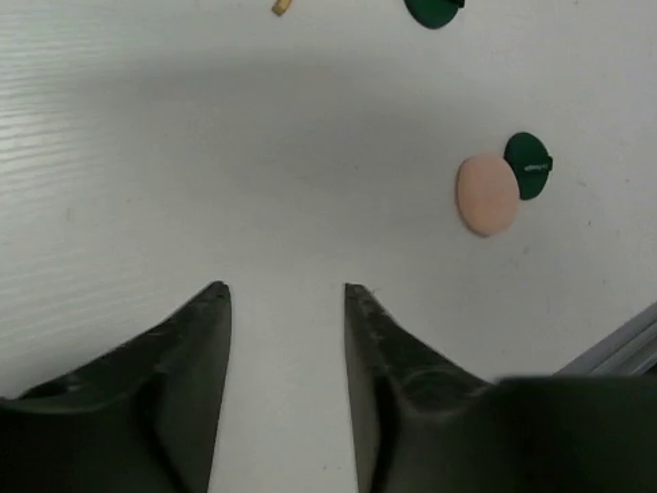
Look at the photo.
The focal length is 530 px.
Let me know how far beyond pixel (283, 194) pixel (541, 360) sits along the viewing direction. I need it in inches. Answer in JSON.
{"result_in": 5.6}
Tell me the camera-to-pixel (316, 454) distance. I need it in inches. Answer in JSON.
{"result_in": 11.6}
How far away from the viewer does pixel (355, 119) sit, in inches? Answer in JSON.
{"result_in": 12.5}
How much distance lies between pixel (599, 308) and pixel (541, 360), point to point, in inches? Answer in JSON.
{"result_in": 3.9}
